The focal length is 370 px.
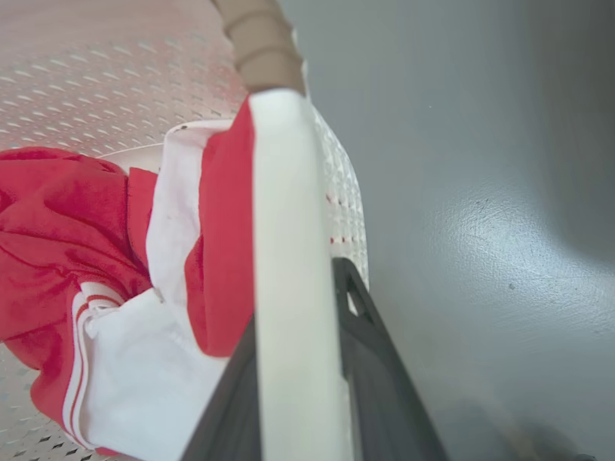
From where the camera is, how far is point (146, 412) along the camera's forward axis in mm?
159

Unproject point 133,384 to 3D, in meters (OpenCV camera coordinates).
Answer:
(-0.075, 0.067, 0.157)

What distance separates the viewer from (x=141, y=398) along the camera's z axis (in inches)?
6.21

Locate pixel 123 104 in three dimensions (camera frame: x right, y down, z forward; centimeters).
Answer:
(-9.8, -6.7, 19.5)

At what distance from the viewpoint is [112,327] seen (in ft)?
0.52

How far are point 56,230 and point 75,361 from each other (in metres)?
0.06

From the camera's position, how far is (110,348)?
0.519ft

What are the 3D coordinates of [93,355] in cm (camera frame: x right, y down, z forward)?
(-9.6, 5.6, 16.2)

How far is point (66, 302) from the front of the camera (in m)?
0.17

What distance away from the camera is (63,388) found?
0.17 metres

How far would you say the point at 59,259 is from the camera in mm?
172

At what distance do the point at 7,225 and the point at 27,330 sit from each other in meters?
0.05

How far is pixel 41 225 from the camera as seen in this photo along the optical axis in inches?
6.94

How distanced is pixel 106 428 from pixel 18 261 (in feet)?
0.29

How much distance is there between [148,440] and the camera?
0.17 m
